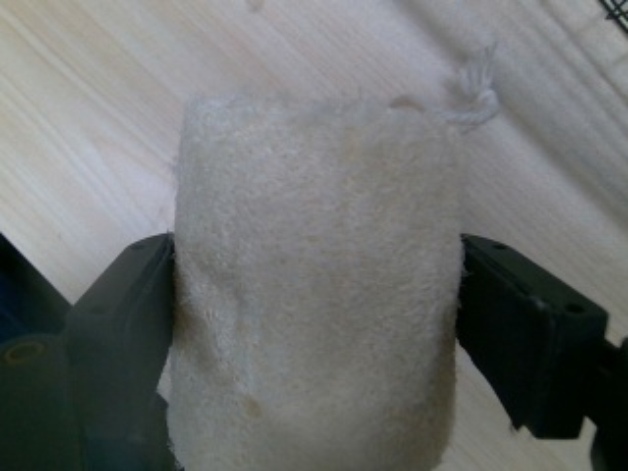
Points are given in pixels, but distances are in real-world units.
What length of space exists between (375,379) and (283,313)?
0.022 metres

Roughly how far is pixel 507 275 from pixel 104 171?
15.0 centimetres

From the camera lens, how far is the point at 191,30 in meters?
0.145

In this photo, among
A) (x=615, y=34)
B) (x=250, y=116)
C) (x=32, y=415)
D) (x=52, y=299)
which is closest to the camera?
(x=32, y=415)

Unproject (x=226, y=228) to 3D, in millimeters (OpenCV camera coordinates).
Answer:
(-16, -1, 79)

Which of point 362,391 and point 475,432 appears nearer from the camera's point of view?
point 362,391

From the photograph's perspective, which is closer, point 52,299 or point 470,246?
point 470,246

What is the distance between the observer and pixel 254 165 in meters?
0.076

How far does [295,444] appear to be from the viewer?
80mm

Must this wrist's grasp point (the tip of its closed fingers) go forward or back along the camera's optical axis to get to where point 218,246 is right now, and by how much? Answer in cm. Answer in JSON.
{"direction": "back", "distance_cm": 3.3}

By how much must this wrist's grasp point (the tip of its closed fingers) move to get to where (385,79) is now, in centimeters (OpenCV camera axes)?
(2.4, -5.5, 2.3)

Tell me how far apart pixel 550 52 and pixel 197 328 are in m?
0.121

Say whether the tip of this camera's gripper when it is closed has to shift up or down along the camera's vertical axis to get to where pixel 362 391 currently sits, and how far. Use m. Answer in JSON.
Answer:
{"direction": "down", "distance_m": 0.023}

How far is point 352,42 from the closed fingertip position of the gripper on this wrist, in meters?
0.072

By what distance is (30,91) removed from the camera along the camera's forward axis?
0.540 feet

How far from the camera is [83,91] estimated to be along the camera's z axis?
0.524 feet

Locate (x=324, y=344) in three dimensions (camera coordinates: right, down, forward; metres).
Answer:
(0.002, 0.020, 0.080)

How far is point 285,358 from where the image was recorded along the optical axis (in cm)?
7.9

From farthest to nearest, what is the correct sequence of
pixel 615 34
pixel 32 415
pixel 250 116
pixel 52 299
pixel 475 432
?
pixel 52 299 → pixel 475 432 → pixel 615 34 → pixel 250 116 → pixel 32 415

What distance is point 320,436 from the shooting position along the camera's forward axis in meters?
0.080

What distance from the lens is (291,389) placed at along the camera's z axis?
0.080 meters

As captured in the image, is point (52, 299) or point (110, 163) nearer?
point (110, 163)

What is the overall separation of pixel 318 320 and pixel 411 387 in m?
0.023

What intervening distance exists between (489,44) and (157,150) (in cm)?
11.7

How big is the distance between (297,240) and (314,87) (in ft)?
0.266

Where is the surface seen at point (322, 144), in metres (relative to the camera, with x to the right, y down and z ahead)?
(0.001, -0.016, 0.075)

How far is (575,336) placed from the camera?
0.228 ft
